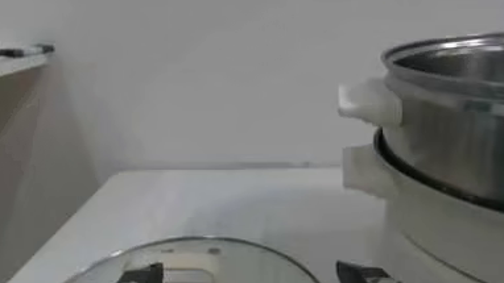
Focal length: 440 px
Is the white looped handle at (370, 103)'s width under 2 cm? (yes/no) No
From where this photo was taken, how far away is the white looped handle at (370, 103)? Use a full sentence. From where the picture was taken, the white looped handle at (370, 103) is about 31.9 cm away.
